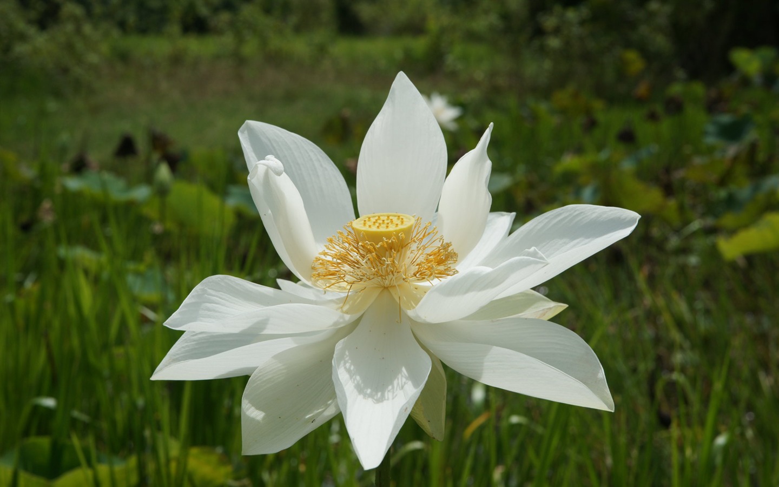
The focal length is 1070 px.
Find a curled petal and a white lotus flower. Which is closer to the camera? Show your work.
Curled petal: pixel (521, 357), depth ≈ 43.0 cm
White lotus flower: pixel (389, 290), depth ≈ 50.4 cm
Depths: 43.0 < 50.4
Closer to the camera: curled petal
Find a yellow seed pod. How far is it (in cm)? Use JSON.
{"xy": [383, 226], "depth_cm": 50.2}
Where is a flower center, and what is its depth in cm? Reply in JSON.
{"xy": [382, 255], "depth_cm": 50.0}
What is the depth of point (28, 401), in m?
0.679
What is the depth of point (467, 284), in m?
0.437
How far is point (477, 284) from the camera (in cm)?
43.7
